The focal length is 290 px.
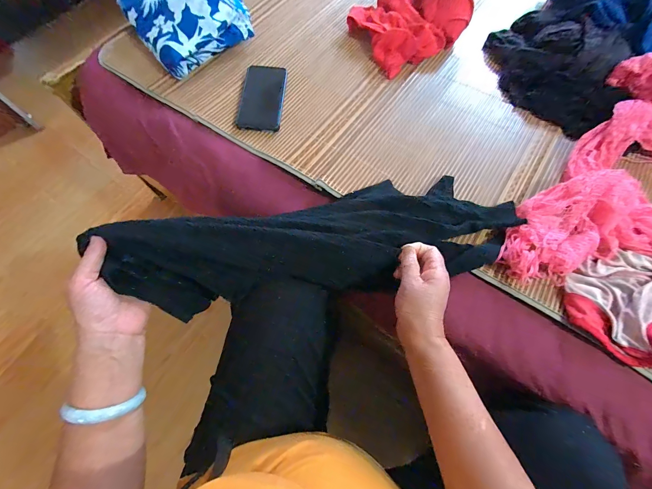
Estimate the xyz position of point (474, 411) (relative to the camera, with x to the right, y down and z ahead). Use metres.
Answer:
(0.145, 0.164, 0.286)

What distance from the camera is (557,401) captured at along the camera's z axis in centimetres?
37.3

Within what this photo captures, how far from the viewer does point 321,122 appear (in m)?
0.535

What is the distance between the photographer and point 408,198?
0.424m

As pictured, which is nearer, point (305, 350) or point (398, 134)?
point (305, 350)

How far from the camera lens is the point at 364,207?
0.412m

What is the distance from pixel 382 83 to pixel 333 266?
392 mm

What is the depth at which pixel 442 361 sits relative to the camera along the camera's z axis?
30.4 cm

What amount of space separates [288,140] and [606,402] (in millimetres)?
586

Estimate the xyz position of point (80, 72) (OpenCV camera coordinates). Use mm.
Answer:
(-506, -354, 601)

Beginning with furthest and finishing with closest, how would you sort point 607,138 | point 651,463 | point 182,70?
point 182,70 → point 607,138 → point 651,463

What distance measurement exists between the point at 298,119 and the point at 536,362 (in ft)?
1.741

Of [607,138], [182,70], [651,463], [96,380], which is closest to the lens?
[96,380]

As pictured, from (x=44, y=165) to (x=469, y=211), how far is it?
136.6 centimetres

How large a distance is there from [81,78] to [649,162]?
3.585 ft

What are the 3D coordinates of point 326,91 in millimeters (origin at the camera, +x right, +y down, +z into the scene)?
(0, -299, 569)

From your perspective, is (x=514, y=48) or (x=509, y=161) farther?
(x=514, y=48)

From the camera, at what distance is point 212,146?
0.503 meters

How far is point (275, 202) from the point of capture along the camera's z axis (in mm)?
490

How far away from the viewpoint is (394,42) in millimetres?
576

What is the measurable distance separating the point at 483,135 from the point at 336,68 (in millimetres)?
318

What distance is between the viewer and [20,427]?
30.41 inches

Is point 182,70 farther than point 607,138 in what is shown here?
Yes
